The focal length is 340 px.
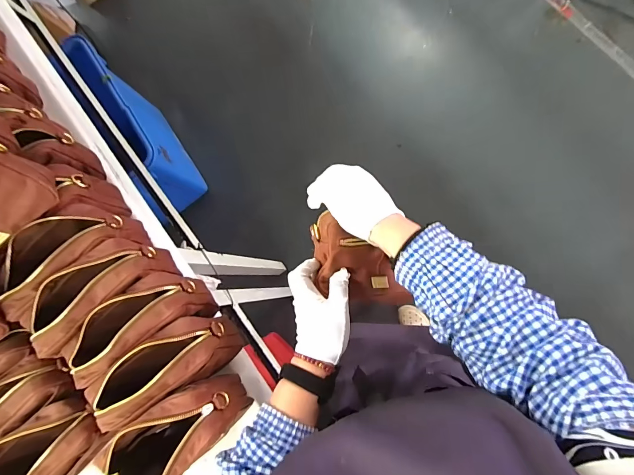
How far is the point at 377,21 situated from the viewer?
1458mm

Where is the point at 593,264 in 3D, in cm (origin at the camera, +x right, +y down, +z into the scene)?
(112.2, 11.5, 133.4)

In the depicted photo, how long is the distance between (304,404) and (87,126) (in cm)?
63.6

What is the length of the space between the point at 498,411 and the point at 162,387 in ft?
1.217

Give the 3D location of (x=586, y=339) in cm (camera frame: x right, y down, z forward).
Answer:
(23.7, 9.0, 28.5)

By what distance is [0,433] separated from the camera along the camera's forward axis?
45.9cm

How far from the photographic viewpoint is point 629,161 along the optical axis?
1.212 metres

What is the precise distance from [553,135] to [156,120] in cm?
155.5

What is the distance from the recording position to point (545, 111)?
1361 mm

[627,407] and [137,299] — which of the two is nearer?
[627,407]

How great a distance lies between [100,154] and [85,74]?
2.048 feet

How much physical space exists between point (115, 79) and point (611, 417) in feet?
4.715

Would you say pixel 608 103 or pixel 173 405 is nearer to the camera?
pixel 173 405

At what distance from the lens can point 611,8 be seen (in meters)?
1.234

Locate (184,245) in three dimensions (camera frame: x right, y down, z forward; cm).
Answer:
(-28.9, 2.0, 75.0)

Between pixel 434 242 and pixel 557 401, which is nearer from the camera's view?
pixel 557 401

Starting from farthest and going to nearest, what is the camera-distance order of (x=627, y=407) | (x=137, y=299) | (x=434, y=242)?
(x=137, y=299) > (x=434, y=242) > (x=627, y=407)

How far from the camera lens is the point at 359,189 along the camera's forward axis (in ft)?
1.404

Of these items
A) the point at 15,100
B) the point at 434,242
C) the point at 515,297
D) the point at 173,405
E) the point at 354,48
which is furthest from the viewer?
the point at 354,48

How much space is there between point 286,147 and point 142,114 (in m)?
0.591

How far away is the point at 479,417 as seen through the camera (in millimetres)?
261

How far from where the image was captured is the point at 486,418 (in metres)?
0.257

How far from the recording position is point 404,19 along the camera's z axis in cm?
144.2
